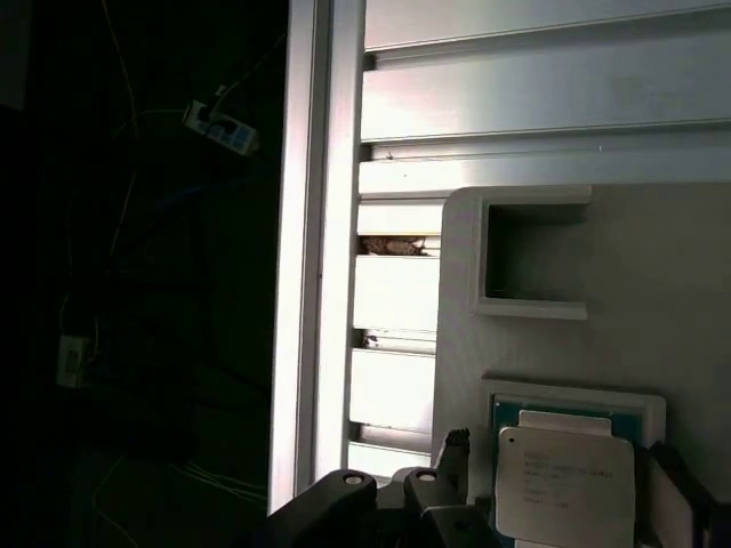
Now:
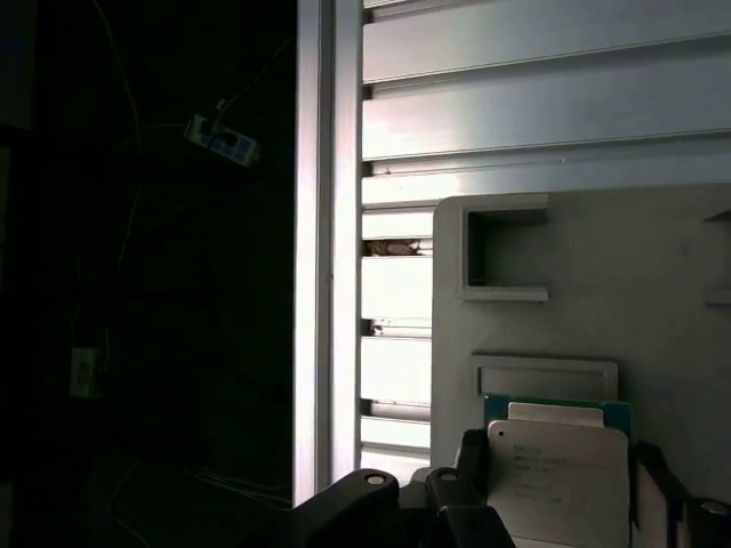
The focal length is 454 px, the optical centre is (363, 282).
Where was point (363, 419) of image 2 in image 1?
[351, 445]
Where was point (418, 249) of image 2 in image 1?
[423, 248]
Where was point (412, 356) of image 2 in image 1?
[412, 374]
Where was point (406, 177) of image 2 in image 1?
[411, 163]
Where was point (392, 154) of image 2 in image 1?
[396, 136]
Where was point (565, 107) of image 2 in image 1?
[605, 84]
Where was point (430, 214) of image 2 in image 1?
[438, 207]
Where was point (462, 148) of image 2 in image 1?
[478, 131]
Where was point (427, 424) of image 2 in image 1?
[427, 455]
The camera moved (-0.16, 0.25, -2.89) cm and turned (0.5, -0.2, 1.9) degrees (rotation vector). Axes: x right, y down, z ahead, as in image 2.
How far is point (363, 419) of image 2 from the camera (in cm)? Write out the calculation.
In image 1: (351, 445)
Lens distortion: small
Without the rotation = (351, 445) rotated by (-0.5, 0.2, -1.9) degrees = (358, 450)
Parallax in y = 450 − 419 = 31 px
Pixels from centre = 450 − 282 = 168 px
Depth = (focal length × move down − pixels from centre × move ahead) / parallax = (454 × 0.25 − 168 × (-2.89)) / 31 = (113.5 − (-485.52)) / 31 = 599.02 / 31 = 19.3 cm
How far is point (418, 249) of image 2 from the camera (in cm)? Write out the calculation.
In image 1: (423, 248)
Lens distortion: small
Without the rotation = (423, 248) rotated by (-0.5, 0.2, -1.9) degrees = (423, 250)
Parallax in x = 423 − 418 = 5 px, too small to triangulate
Depth by eye ≈ 19.5 cm
